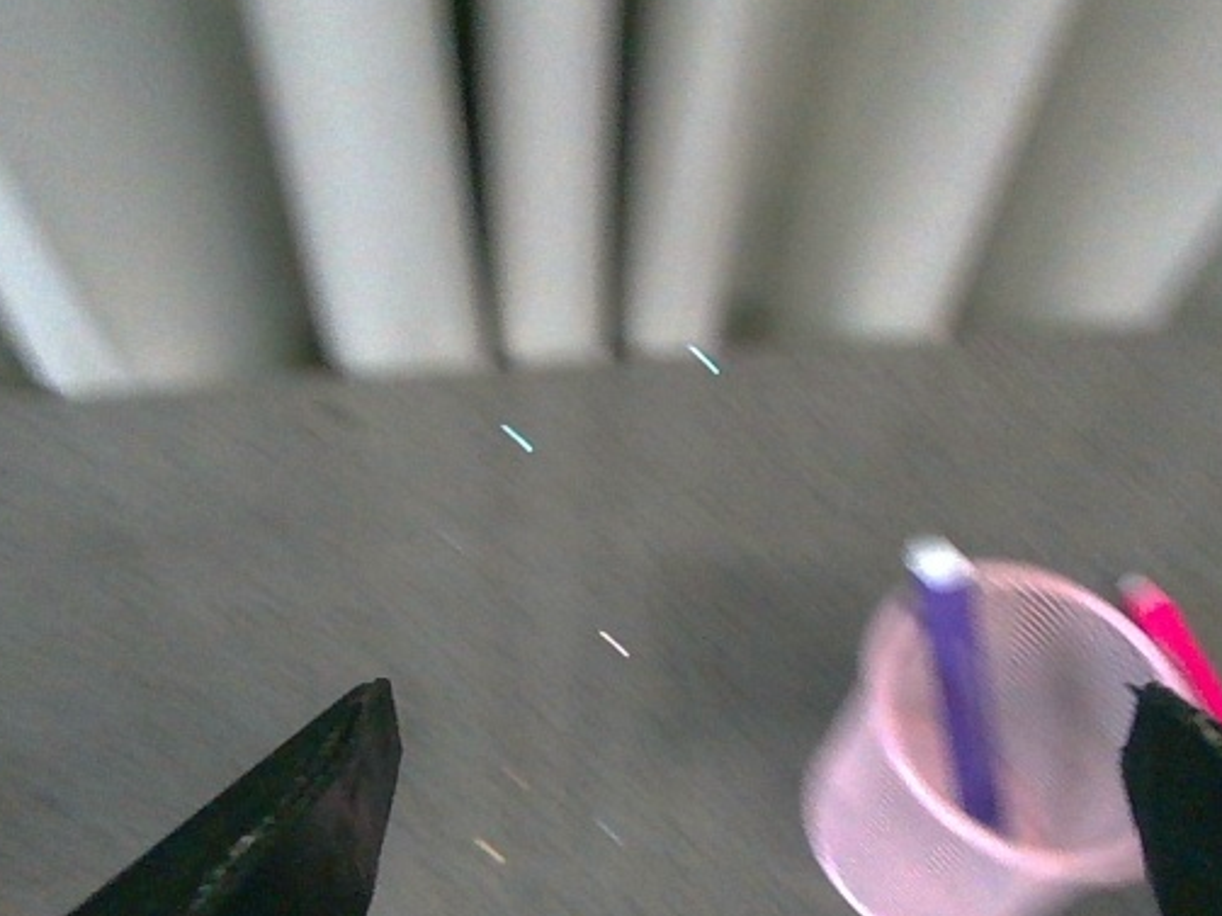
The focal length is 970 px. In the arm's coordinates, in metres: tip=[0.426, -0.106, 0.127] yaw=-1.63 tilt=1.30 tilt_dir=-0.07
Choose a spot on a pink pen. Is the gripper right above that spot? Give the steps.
Pink pen: at (1145, 603)
Spot straight below the gripper: below the picture
Gap right in the picture ≈ 0.205 m
Gap up in the picture ≈ 0.203 m
Picture right, in the arm's axes = (cos(yaw), sin(yaw)) = (cos(-1.63), sin(-1.63)) = (-0.059, -0.998)
Picture up, in the arm's axes = (-sin(yaw), cos(yaw)) = (0.998, -0.059)
Move = gap right × picture right + gap up × picture up = 0.205 × (-0.059, -0.998) + 0.203 × (0.998, -0.059) = (0.190, -0.217) m
Goal = tip + move = (0.426, -0.106) + (0.190, -0.217) = (0.616, -0.323) m
Length of the move = √(0.190² + (-0.217)²) = 0.288 m
Lined up (within 0.02 m)? 0.288 ≥ 0.02, so no
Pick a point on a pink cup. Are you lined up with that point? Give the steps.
Pink cup: at (958, 888)
Spot straight below the gripper: below the picture
Gap right in the picture ≈ 0.082 m
Gap up in the picture ≈ 0.056 m
Picture right, in the arm's axes = (cos(yaw), sin(yaw)) = (cos(-1.63), sin(-1.63)) = (-0.059, -0.998)
Picture up, in the arm's axes = (-sin(yaw), cos(yaw)) = (0.998, -0.059)
Move = gap right × picture right + gap up × picture up = 0.082 × (-0.059, -0.998) + 0.056 × (0.998, -0.059) = (0.051, -0.085) m
Goal = tip + move = (0.426, -0.106) + (0.051, -0.085) = (0.477, -0.191) m
Length of the move = √(0.051² + (-0.085)²) = 0.099 m
Lined up (within 0.02 m)? 0.099 ≥ 0.02, so no
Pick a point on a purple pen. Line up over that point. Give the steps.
Purple pen: at (941, 572)
Spot straight below the gripper: below the picture
Gap right in the picture ≈ 0.071 m
Gap up in the picture ≈ 0.115 m
Picture right, in the arm's axes = (cos(yaw), sin(yaw)) = (cos(-1.63), sin(-1.63)) = (-0.059, -0.998)
Picture up, in the arm's axes = (-sin(yaw), cos(yaw)) = (0.998, -0.059)
Move = gap right × picture right + gap up × picture up = 0.071 × (-0.059, -0.998) + 0.115 × (0.998, -0.059) = (0.111, -0.078) m
Goal = tip + move = (0.426, -0.106) + (0.111, -0.078) = (0.537, -0.184) m
Length of the move = √(0.111² + (-0.078)²) = 0.136 m
Lined up to begin with (within 0.02 m)? 0.136 ≥ 0.02, so no
